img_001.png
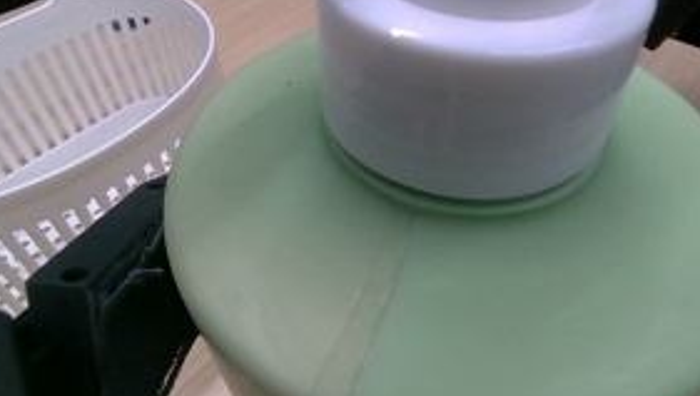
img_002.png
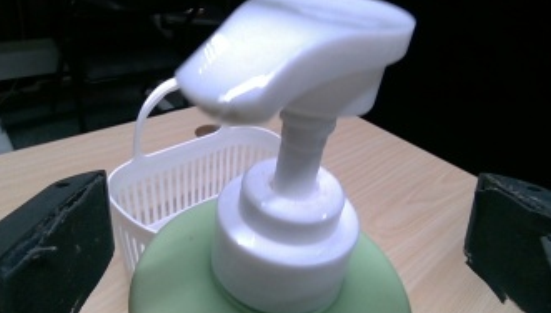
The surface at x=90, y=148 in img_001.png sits 314 mm from the camera.
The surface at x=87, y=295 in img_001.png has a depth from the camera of 64 mm.
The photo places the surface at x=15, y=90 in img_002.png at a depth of 1740 mm.
